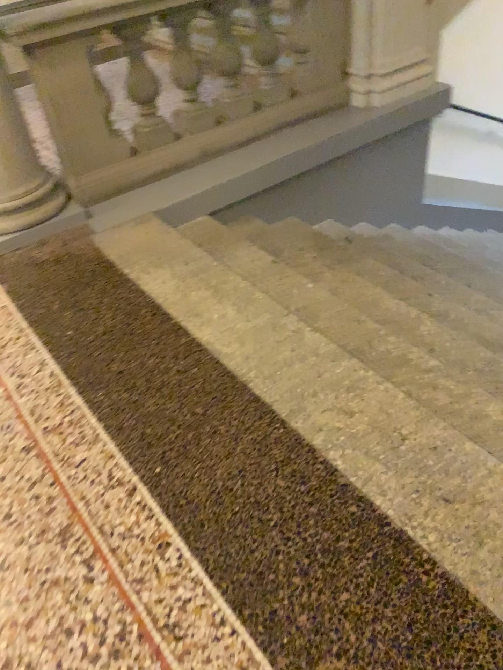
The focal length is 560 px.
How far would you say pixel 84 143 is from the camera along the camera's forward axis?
2.80 m

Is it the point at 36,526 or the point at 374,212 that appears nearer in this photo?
the point at 36,526

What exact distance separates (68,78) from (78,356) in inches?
55.5

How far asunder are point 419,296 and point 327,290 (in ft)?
1.78

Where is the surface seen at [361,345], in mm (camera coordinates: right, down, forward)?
(433, 69, 2162)

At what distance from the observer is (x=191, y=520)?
4.89 feet

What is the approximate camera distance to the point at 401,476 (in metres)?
1.53

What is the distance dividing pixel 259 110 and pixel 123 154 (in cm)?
93

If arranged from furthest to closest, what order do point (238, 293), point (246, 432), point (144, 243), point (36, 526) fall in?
point (144, 243) > point (238, 293) > point (246, 432) > point (36, 526)

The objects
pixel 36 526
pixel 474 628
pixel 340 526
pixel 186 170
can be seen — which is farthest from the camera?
pixel 186 170

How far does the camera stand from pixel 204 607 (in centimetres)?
131

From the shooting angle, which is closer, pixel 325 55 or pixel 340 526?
pixel 340 526

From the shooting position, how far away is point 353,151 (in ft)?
12.1

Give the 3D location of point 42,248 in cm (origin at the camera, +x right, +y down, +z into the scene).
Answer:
(-101, -38, 269)

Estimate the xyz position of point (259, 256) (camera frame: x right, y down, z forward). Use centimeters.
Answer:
(5, -36, 277)

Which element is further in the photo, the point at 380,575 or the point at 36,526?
the point at 36,526

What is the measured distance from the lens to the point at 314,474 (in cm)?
157

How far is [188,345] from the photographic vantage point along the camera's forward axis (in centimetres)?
204

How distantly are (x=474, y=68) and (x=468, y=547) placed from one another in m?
3.87

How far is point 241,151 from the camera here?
3.33 meters

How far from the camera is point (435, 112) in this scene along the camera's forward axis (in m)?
3.88

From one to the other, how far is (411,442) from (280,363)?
52 centimetres

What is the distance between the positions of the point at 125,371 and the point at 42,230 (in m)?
1.16
